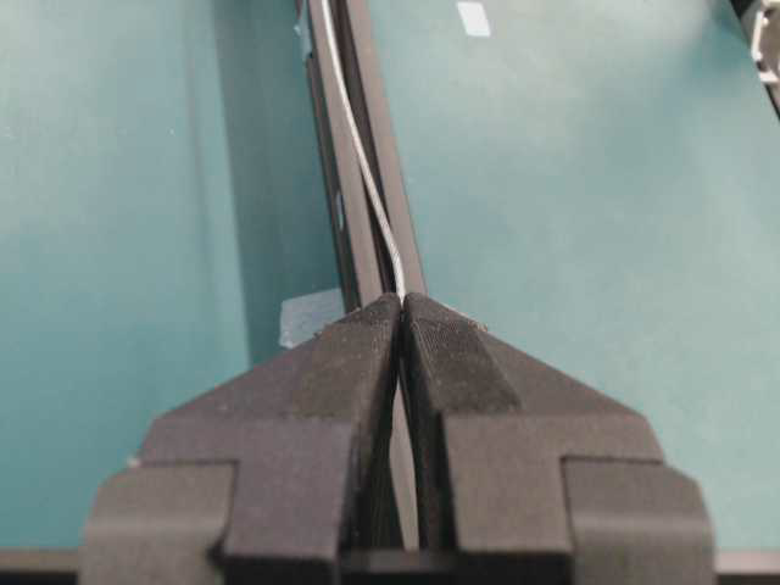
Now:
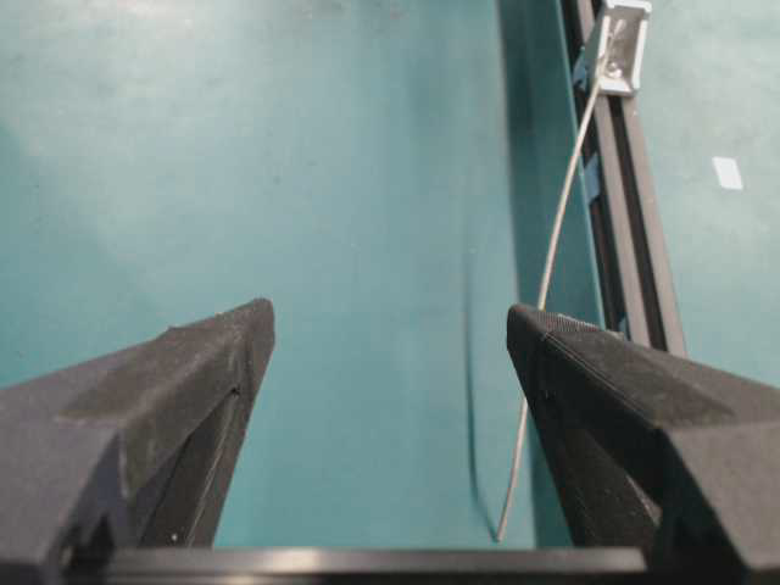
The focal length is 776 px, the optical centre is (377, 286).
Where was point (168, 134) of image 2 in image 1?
out of view
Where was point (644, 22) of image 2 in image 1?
out of view
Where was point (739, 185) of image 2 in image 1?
[486, 31]
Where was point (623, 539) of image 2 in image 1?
on the gripper
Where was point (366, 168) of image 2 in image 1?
[31, 46]
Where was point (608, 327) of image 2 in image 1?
[330, 209]
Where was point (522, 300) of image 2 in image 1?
[237, 189]
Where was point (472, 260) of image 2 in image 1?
[173, 147]
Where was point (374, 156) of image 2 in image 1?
[42, 29]
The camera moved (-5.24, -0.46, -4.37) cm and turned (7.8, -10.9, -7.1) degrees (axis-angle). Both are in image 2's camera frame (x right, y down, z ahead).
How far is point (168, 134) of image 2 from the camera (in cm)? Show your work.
Match in image 1: out of view, so can't triangulate
Estimated depth ≈ 33.5 cm
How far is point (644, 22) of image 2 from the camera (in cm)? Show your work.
Match in image 1: out of view, so can't triangulate
Estimated depth ≈ 32.2 cm
